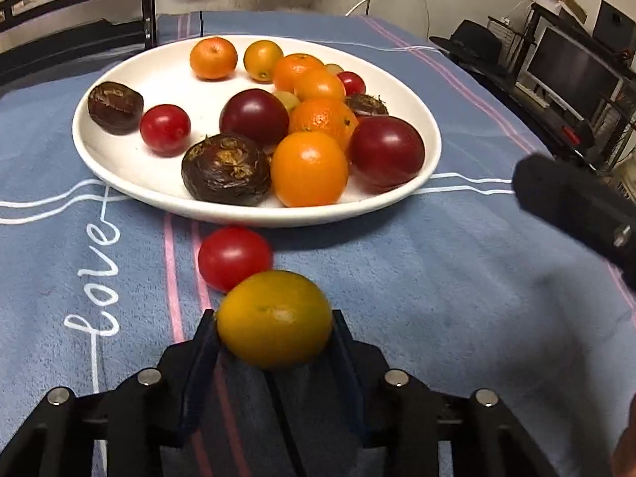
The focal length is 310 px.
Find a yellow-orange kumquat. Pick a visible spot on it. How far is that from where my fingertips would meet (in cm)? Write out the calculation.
Where the fingertips would meet: at (271, 323), depth ≈ 13.1 cm
Yellow-orange kumquat: at (275, 318), depth ≈ 9.6 cm
Forward = object depth − fingertip depth = 9.6 − 13.1 = -3.5 cm
Right of the fingertips ≈ 0.1 cm
Down from the fingertips ≈ -1.1 cm
Distance = √(forward² + right² + down²) = √((-3.5)² + 0.1² + (-1.1)²) = 3.7 cm
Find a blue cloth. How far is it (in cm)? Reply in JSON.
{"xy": [24, 294], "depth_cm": 11.8}
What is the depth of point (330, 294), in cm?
13.9
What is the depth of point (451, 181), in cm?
19.9
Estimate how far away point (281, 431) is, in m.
0.101
